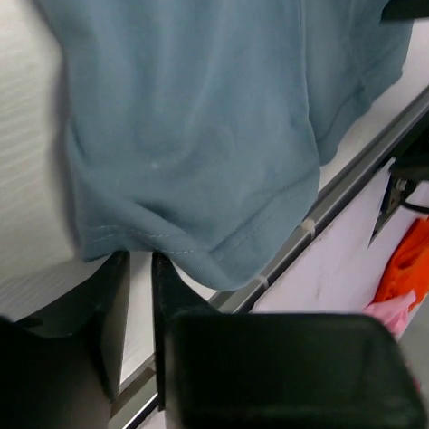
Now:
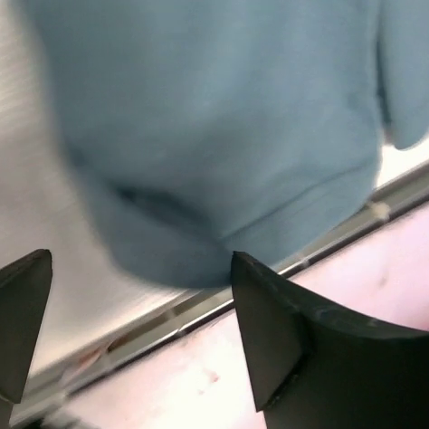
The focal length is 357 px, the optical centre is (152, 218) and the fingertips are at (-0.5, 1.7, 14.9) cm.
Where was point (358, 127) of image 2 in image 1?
[300, 144]
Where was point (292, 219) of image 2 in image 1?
[264, 226]
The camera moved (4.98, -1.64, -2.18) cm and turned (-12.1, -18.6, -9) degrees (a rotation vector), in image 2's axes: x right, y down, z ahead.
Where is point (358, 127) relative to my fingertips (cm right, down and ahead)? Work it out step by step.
In image 1: (300, 144)
Lens distortion: small
Without the rotation = (300, 144) rotated by (12.1, 18.6, 9) degrees = (504, 75)
Disparity in x = 504 − 358 = 146 px
Pixels from centre = 504 − 152 = 352 px
Depth = (focal length × move right − pixels from centre × move ahead) ÷ disparity = (357 × 4.98 − 352 × (-2.18)) ÷ 146 = (1777.86 − (-767.36)) ÷ 146 = 2545.22 ÷ 146 = 17.4 cm
Right of the camera ≈ 10.2 cm
Down from the camera ≈ -4.6 cm
From the fingertips = (right, down, depth) − fingertips = (10.2, -4.6, 17.4) − (-0.5, 1.7, 14.9) = (10.7, -6.3, 2.5) cm
Would closing now pinch that exact spot? no
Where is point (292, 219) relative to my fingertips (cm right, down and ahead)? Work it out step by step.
In image 1: (264, 226)
Lens distortion: small
Without the rotation = (264, 226) rotated by (12.1, 18.6, 9) degrees = (417, 175)
Disparity in x = 417 − 292 = 125 px
Pixels from centre = 417 − 152 = 265 px
Depth = (focal length × move right − pixels from centre × move ahead) ÷ disparity = (357 × 4.98 − 265 × (-2.18)) ÷ 125 = (1777.86 − (-577.7)) ÷ 125 = 2355.56 ÷ 125 = 18.8 cm
Right of the camera = (x − centre x) × depth ÷ focal length = (292 − 152) × 18.8 ÷ 357 = 7.4 cm
Down from the camera = (y − centre y) × depth ÷ focal length = (219 − 218) × 18.8 ÷ 357 = 0.1 cm
From the fingertips = (right, down, depth) − fingertips = (7.4, 0.1, 18.8) − (-0.5, 1.7, 14.9) = (7.9, -1.6, 3.9) cm
Would closing now pinch that exact spot? no
